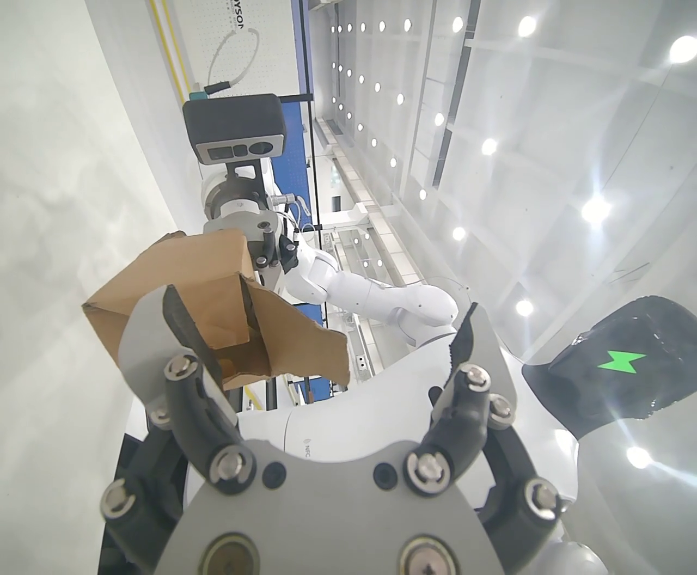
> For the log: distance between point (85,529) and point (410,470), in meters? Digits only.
0.40
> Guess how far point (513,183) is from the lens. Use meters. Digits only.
3.78
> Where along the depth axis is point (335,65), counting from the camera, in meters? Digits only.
6.45
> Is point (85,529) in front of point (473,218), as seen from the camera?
Yes
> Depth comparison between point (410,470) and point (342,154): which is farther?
point (342,154)
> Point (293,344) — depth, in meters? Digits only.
0.14
